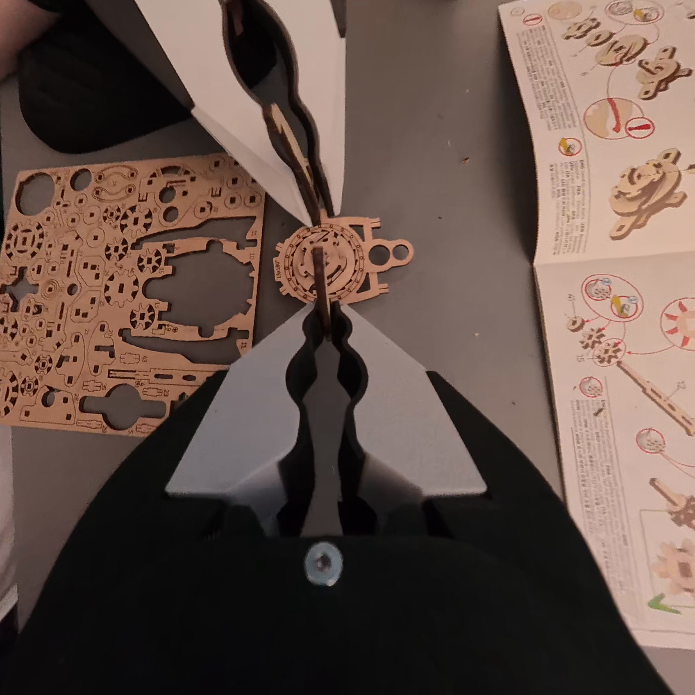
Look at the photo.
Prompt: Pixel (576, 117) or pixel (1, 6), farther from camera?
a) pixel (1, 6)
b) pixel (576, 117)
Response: a

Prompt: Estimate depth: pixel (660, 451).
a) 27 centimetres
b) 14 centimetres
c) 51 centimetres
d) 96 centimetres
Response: b

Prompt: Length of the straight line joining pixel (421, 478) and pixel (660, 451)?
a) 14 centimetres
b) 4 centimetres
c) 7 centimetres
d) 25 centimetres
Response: a

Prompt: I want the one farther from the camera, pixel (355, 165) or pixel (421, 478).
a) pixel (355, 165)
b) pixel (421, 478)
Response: a

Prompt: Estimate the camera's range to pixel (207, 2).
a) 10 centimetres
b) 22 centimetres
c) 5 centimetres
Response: a

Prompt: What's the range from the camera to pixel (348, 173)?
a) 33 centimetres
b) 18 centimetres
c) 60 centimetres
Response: b

